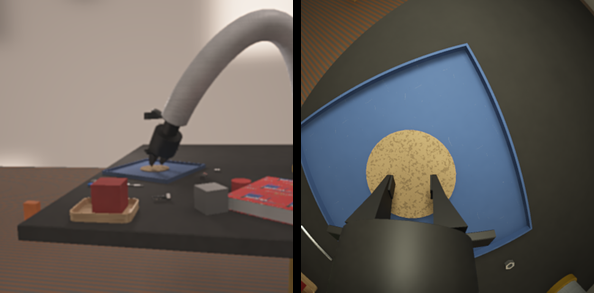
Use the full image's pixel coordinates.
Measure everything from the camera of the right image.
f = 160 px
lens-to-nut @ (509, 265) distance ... 16.4 cm
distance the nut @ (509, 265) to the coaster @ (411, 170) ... 19.3 cm
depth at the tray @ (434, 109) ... 14.5 cm
